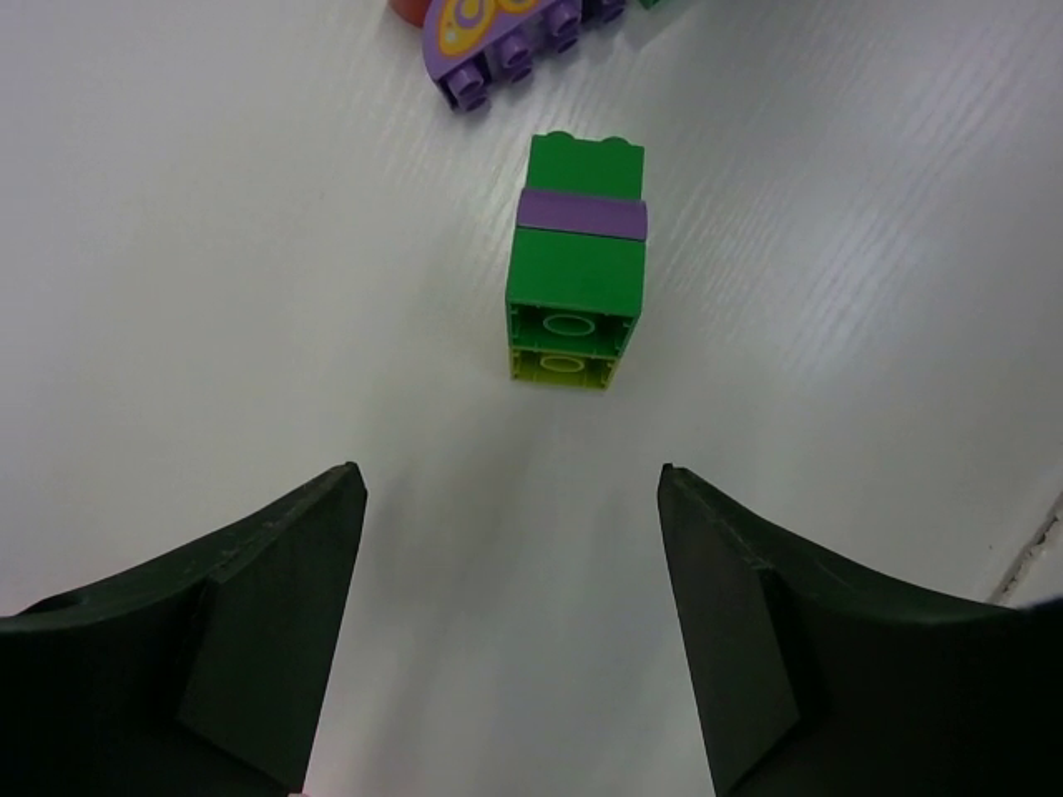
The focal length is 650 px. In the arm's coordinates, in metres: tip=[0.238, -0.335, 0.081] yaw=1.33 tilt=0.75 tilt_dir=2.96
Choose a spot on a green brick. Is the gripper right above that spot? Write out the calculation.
Green brick: at (570, 165)
Spot straight below the gripper: (528, 427)
Gap right in the picture ≈ 0.014 m
Gap up in the picture ≈ 0.078 m
Picture right, in the arm's axes = (cos(yaw), sin(yaw)) = (cos(1.33), sin(1.33)) = (0.238, 0.971)
Picture up, in the arm's axes = (-sin(yaw), cos(yaw)) = (-0.971, 0.238)
Move = gap right * picture right + gap up * picture up = 0.014 * (0.238, 0.971) + 0.078 * (-0.971, 0.238) = (-0.072, 0.032) m
New position = tip + move = (0.238, -0.335) + (-0.072, 0.032) = (0.166, -0.303) m
Distance to move = sqrt((-0.072)^2 + 0.032^2) = 0.079 m
Lined up (within 0.02 m)? 0.079 >= 0.02, so no
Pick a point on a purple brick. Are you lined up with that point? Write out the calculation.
Purple brick: at (555, 211)
Spot straight below the gripper: (528, 427)
Gap right in the picture ≈ 0.010 m
Gap up in the picture ≈ 0.062 m
Picture right, in the arm's axes = (cos(yaw), sin(yaw)) = (cos(1.33), sin(1.33)) = (0.238, 0.971)
Picture up, in the arm's axes = (-sin(yaw), cos(yaw)) = (-0.971, 0.238)
Move = gap right * picture right + gap up * picture up = 0.010 * (0.238, 0.971) + 0.062 * (-0.971, 0.238) = (-0.058, 0.024) m
New position = tip + move = (0.238, -0.335) + (-0.058, 0.024) = (0.180, -0.311) m
Distance to move = sqrt((-0.058)^2 + 0.024^2) = 0.063 m
Lined up (within 0.02 m)? 0.063 >= 0.02, so no
